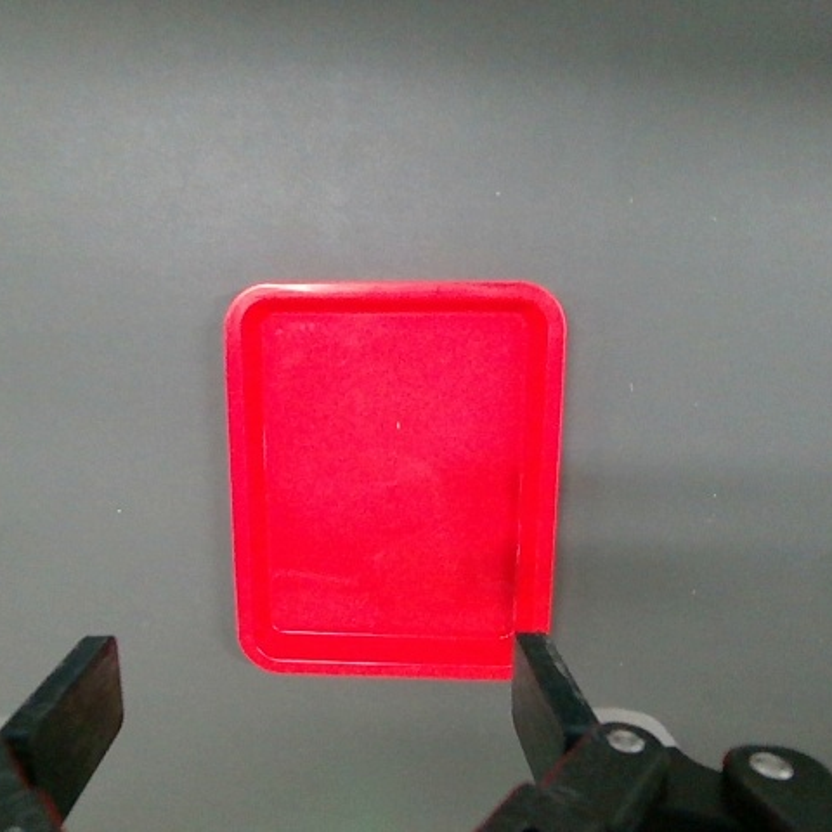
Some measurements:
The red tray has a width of 263 millimeters.
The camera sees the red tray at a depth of 557 millimeters.
